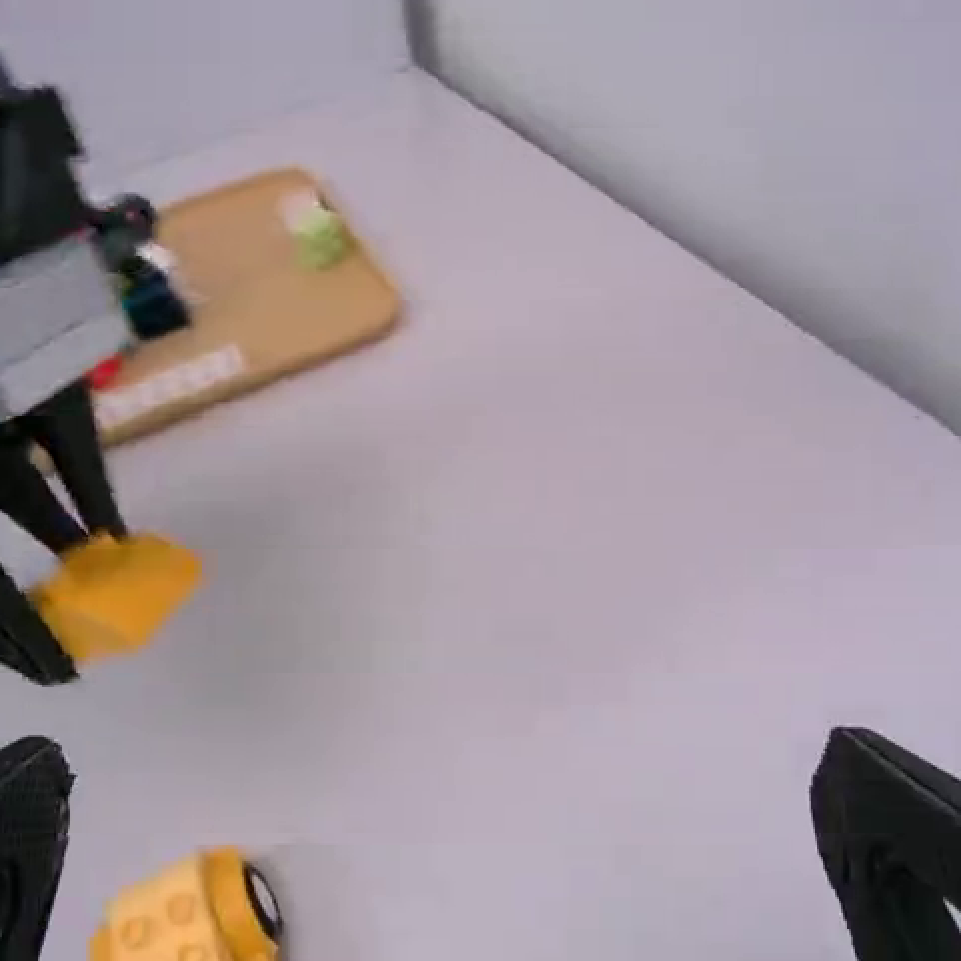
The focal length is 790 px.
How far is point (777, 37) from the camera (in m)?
0.418
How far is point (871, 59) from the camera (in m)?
0.374
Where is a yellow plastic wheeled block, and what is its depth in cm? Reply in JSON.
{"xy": [111, 595], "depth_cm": 21.1}
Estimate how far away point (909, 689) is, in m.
0.307
